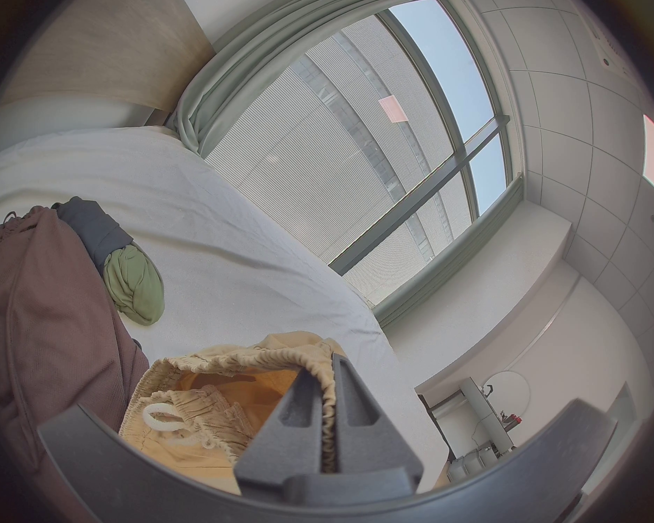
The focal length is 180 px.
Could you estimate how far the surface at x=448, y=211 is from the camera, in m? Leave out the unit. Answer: 1.59
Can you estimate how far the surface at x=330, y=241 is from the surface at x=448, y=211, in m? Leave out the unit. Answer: 1.24
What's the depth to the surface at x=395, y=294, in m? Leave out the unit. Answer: 1.88
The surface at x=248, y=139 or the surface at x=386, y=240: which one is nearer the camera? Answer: surface at x=248, y=139
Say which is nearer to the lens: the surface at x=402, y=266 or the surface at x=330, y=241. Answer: surface at x=330, y=241
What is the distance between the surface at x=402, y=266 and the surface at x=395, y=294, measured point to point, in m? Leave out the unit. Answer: 0.32
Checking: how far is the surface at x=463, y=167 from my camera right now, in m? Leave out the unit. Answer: 1.39
